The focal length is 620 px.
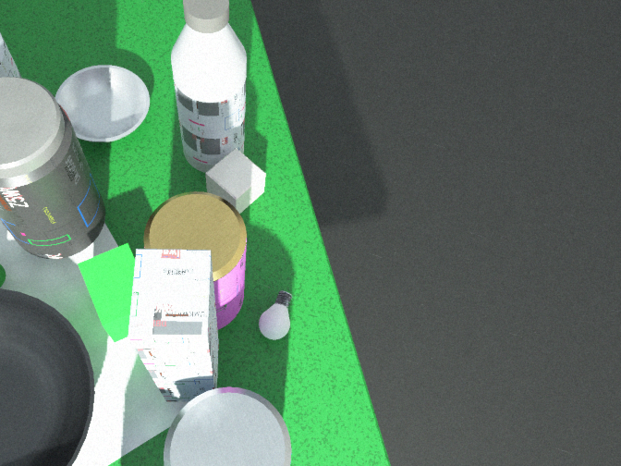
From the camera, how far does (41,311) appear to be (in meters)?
0.45

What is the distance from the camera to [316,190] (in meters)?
1.26

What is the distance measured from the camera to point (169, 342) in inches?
12.13

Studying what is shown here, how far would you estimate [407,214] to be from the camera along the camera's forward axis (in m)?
1.26

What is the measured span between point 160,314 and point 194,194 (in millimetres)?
124

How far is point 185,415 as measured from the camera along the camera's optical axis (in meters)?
0.36

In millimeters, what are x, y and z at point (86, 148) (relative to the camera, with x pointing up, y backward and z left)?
(76, -550, 201)

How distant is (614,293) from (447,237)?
1.127 ft

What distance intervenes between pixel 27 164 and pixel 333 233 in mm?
877

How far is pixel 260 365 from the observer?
488 mm

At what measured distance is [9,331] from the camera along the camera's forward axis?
464mm

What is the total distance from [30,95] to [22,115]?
1.5 cm

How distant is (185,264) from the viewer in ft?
1.03

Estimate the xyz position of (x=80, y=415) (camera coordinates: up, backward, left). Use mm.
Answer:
(-129, -434, 162)
